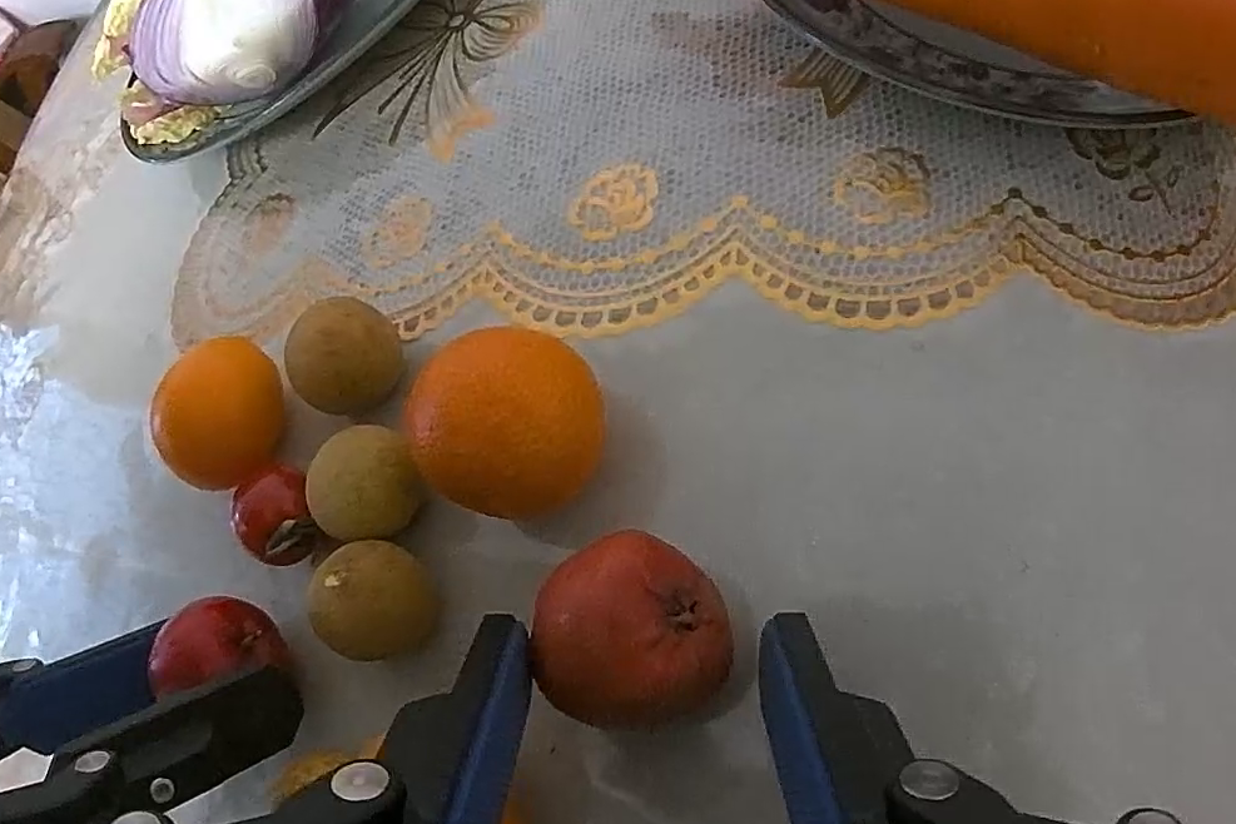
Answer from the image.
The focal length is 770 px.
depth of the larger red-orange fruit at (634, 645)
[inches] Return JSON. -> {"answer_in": 4.3}
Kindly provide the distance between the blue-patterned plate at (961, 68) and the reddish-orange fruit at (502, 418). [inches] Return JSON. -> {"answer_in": 4.7}
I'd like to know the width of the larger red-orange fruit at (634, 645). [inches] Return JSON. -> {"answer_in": 1.2}
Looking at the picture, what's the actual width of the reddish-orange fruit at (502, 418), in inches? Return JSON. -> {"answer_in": 1.4}
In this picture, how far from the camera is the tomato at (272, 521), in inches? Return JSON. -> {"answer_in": 5.9}
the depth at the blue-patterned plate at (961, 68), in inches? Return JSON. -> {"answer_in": 5.5}
